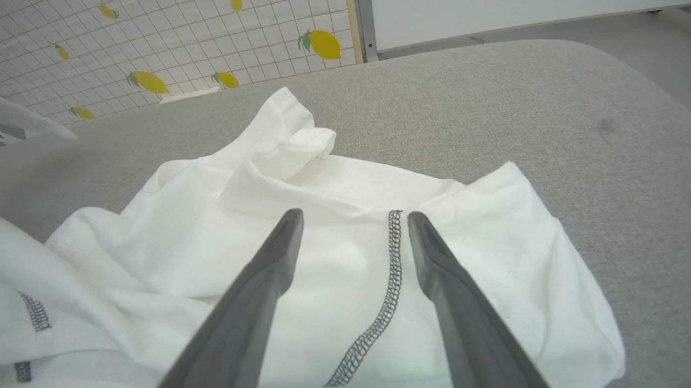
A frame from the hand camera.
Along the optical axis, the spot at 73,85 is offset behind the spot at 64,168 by 537 millimetres.
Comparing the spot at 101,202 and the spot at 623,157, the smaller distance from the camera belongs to the spot at 623,157.
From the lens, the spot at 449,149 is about 223 millimetres away.
